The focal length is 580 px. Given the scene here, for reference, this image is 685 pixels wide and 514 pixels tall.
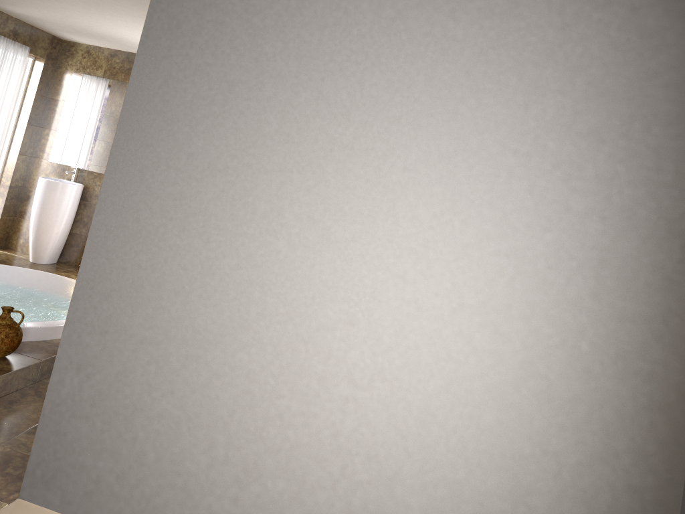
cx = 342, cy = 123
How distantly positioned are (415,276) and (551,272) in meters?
0.49

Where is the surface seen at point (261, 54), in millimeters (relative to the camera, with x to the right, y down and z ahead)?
(-335, -286, 2386)

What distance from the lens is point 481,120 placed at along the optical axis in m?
2.20

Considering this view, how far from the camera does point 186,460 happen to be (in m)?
2.19

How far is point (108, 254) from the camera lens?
7.75ft

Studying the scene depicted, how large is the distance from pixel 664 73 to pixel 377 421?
1.64 meters

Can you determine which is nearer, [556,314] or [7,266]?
[556,314]

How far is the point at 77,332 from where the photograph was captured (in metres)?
2.33

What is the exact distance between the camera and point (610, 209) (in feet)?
6.82

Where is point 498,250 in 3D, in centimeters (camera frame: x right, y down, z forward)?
(57, 46, 212)

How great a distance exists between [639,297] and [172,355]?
5.71ft

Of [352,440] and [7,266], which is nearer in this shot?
[352,440]

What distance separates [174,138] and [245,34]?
0.52m

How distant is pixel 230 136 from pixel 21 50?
5.01m

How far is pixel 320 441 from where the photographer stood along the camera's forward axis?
212 centimetres

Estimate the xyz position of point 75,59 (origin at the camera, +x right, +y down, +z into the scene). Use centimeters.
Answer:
(-316, -76, 685)

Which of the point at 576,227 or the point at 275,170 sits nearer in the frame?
the point at 576,227

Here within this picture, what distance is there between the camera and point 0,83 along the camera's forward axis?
19.9 feet

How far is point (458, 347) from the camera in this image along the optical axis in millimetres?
2090

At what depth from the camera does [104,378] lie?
228 centimetres

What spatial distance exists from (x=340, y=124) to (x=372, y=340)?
2.70 feet
